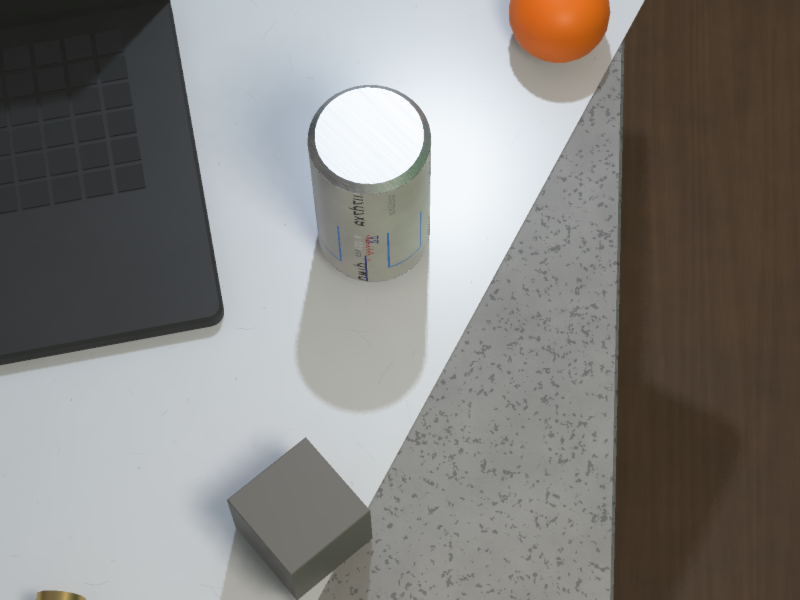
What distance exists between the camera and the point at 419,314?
106.1 cm

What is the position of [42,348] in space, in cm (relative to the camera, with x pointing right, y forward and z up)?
(-20.4, 104.2, -2.8)

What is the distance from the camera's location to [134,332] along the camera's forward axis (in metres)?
1.04

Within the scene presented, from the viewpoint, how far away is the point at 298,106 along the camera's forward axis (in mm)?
1116

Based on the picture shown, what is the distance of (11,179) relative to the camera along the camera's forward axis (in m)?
1.08

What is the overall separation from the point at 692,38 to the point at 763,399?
0.40 meters

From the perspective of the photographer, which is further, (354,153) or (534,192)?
(534,192)

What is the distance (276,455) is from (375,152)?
0.609 feet

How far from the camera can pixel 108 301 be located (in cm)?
105.2

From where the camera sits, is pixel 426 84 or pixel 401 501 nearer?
pixel 401 501

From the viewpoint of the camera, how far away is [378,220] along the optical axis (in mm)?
990

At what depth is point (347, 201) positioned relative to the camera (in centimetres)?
97.3

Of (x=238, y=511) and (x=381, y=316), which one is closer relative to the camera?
(x=238, y=511)

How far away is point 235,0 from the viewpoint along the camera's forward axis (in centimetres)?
114.6

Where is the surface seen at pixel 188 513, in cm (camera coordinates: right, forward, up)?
(-11.7, 101.4, -11.9)

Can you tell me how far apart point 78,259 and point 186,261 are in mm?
63

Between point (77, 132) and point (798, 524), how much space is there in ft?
2.79
